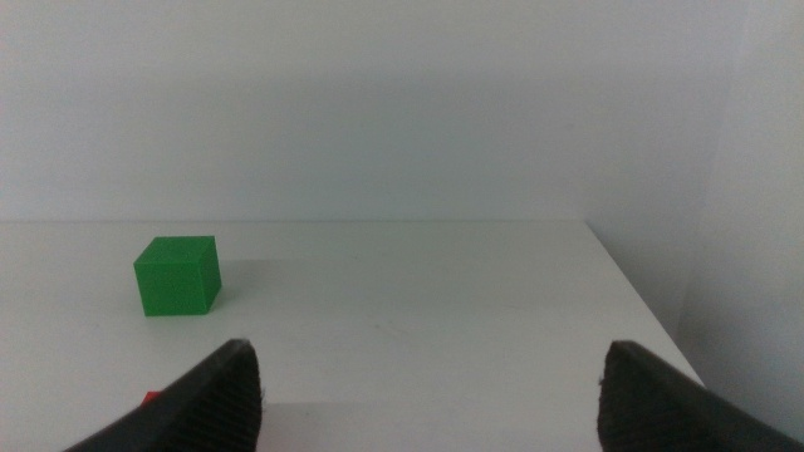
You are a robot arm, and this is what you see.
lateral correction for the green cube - left
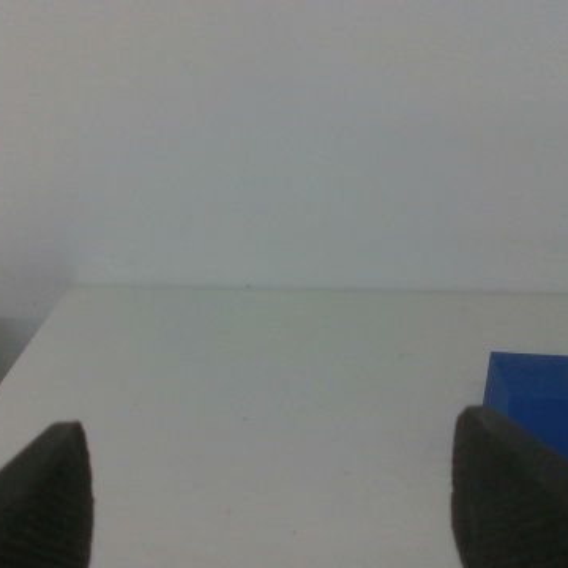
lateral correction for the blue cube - right
